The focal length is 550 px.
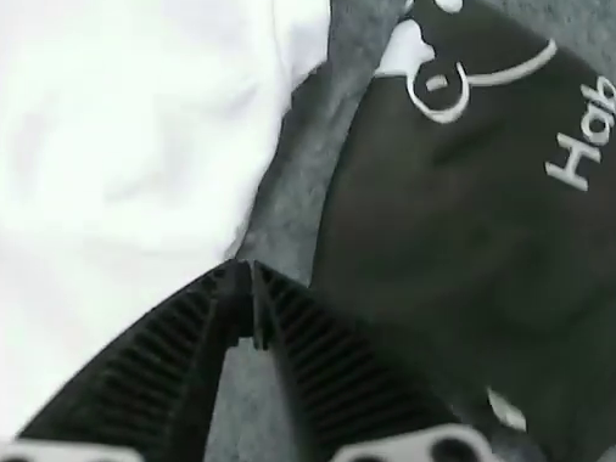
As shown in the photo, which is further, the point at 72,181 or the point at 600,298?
the point at 600,298

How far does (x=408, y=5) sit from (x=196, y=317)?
16.5cm

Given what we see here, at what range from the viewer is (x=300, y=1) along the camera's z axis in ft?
0.71

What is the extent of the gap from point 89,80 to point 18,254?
68 millimetres

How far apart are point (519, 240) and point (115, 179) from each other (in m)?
0.16

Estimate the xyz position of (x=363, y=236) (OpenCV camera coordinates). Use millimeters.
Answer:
(20, 2, 203)

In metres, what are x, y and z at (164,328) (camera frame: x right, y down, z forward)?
(-0.027, 0.018, 0.104)

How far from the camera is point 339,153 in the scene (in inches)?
8.82

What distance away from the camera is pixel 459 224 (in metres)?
0.22

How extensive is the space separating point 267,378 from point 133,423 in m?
0.14

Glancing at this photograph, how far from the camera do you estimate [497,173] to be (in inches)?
8.83

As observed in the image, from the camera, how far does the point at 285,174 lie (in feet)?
0.72

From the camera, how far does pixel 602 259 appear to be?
23.9cm

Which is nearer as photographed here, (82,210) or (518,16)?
(82,210)

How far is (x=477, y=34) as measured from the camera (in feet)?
0.72

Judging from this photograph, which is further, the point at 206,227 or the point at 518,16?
the point at 518,16

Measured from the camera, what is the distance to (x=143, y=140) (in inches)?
7.94

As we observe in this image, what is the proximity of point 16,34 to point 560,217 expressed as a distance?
220mm

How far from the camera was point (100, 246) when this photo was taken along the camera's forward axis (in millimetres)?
203

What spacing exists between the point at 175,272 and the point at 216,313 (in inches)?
3.95

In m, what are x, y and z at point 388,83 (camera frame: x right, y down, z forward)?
(0.032, -0.058, 0.216)
